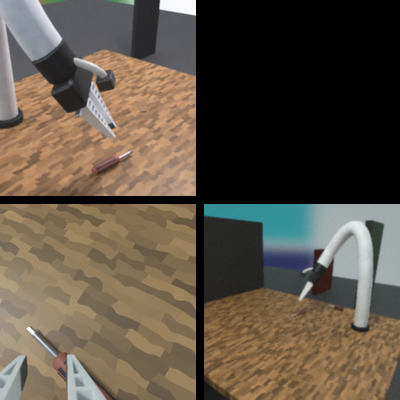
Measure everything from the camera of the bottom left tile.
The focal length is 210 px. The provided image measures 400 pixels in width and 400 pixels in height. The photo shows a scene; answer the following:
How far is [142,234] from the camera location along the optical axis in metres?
0.255

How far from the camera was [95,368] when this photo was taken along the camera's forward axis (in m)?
0.206

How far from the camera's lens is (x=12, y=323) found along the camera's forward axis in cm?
22.7

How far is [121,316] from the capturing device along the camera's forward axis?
0.730ft

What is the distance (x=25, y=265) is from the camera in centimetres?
25.2

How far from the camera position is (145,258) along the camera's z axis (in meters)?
0.244

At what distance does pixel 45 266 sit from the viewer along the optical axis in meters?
0.250
